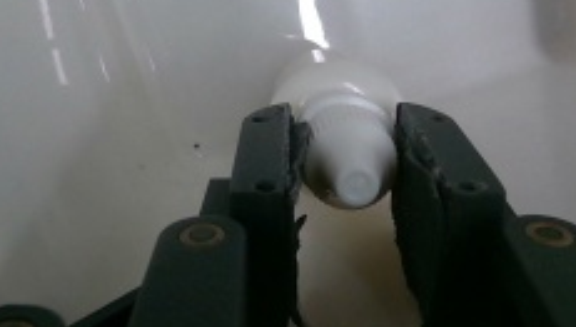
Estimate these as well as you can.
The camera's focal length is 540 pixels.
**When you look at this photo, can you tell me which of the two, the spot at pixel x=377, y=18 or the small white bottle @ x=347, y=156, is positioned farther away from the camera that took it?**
the spot at pixel x=377, y=18

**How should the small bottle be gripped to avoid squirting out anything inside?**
Gently, without squeezing hard

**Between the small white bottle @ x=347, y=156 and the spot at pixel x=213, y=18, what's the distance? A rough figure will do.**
94mm

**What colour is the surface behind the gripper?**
Off-white

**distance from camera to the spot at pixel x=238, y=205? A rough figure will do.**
79mm

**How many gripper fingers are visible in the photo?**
There are two gripper fingers.

